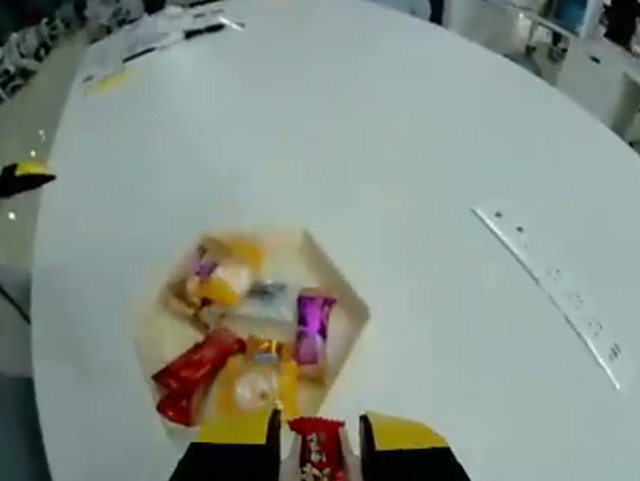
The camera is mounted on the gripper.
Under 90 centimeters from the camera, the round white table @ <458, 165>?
yep

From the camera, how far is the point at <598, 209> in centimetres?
41.8 centimeters

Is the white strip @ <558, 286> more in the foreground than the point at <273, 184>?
yep

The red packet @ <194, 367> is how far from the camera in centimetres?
24.9 centimeters

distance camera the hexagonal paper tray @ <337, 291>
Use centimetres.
31.7 centimeters

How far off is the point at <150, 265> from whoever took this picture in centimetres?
36.5 centimeters

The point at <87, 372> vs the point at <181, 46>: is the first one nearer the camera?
yep

